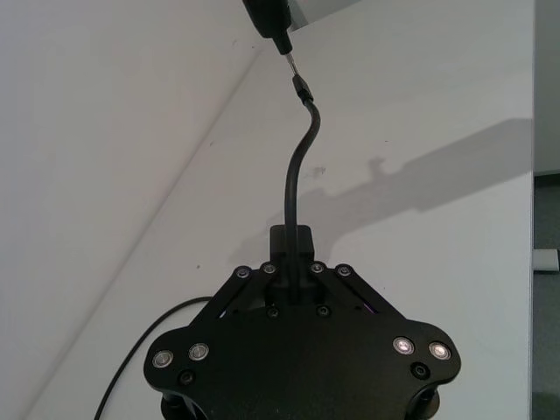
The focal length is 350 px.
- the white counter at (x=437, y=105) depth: 432 mm
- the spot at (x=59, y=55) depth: 526 mm
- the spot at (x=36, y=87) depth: 490 mm
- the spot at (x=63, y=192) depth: 499 mm
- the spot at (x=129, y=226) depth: 584 mm
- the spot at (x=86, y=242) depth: 516 mm
